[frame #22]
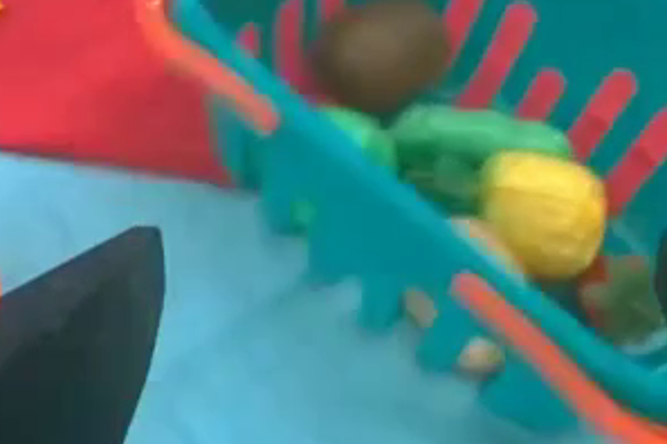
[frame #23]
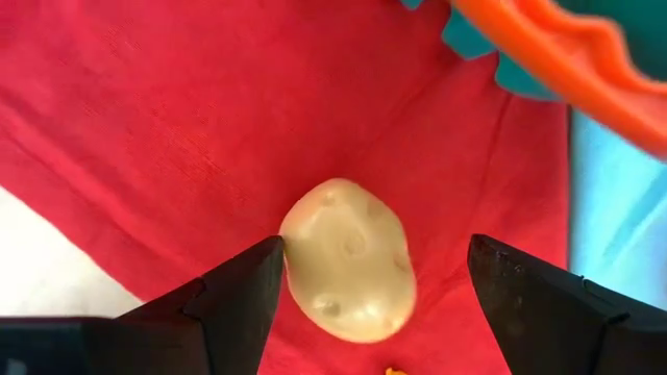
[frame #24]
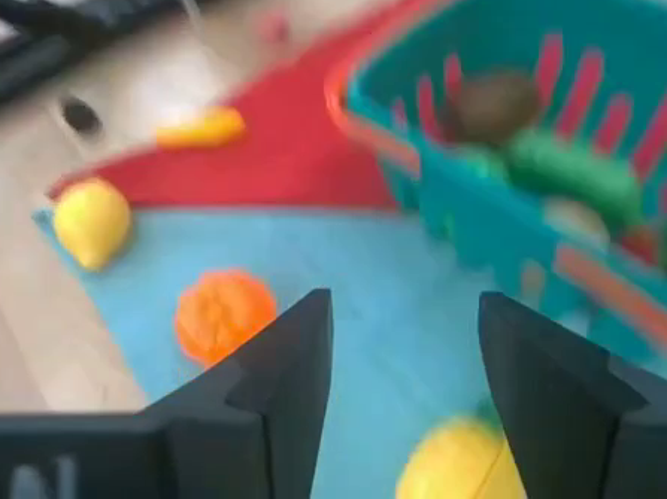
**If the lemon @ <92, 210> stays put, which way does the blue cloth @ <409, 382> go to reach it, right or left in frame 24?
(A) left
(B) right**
(A)

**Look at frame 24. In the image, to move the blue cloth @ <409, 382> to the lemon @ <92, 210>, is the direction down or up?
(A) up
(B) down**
(A)

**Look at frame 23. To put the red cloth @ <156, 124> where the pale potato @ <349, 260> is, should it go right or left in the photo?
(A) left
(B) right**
(B)

